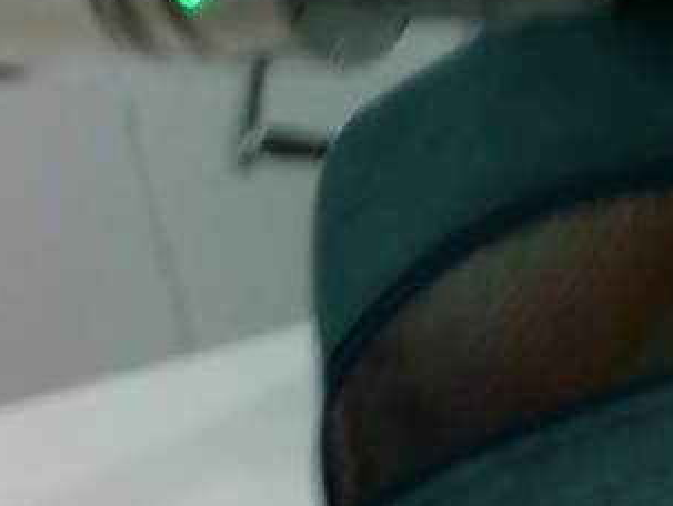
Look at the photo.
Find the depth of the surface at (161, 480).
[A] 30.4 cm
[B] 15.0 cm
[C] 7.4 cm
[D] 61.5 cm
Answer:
[D] 61.5 cm
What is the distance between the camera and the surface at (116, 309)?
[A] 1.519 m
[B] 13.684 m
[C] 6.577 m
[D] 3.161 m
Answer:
[A] 1.519 m
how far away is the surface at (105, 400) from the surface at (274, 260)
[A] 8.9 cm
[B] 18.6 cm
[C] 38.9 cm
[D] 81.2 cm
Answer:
[D] 81.2 cm
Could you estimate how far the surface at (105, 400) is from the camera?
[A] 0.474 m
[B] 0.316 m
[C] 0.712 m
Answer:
[C] 0.712 m
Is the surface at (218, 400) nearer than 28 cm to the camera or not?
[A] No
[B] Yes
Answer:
[A] No
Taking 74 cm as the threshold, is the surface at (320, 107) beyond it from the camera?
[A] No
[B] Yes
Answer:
[B] Yes
